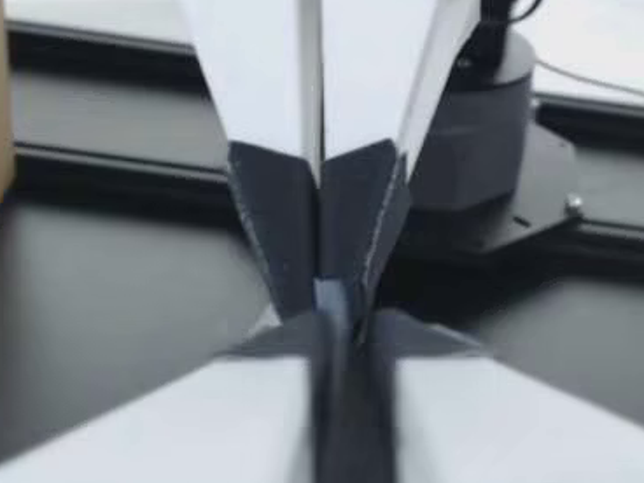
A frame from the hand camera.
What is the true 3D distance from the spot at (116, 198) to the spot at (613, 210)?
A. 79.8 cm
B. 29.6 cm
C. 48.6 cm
B
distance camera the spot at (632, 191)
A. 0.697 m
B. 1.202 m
A
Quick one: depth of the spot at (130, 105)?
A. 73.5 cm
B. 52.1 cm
A
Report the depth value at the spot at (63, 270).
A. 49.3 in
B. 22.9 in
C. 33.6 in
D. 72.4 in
B
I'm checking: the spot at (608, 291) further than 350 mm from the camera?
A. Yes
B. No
A
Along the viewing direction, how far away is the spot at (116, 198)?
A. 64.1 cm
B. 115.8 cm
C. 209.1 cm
A
